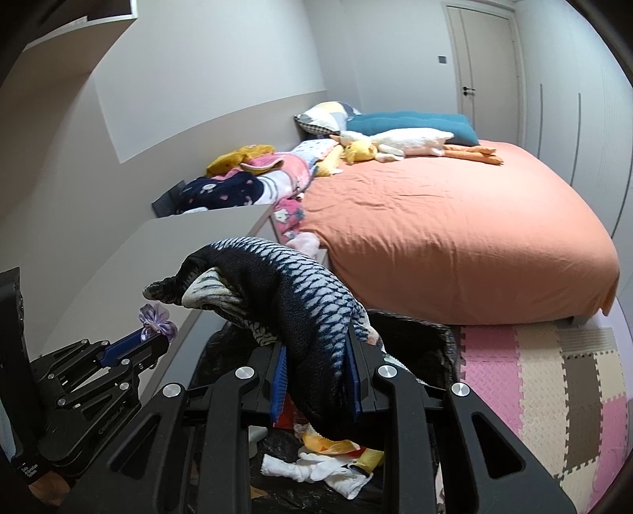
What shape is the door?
The door is a tall rectangle.
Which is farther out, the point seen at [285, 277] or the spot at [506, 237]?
the spot at [506, 237]
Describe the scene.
A black gripper holds a dark patterned cloth above a container lined with a black bag in a bedroom. Behind it are a bed with a peach cover, a teal pillow and soft toys, and a pile of clothes. A colorful foam-style mat covers part of the floor, and there is a closed door at the back.
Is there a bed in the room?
Yes, there is a bed with an orange-pink cover.
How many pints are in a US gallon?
There are 8 pints in a US gallon.
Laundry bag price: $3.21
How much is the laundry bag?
$3.21
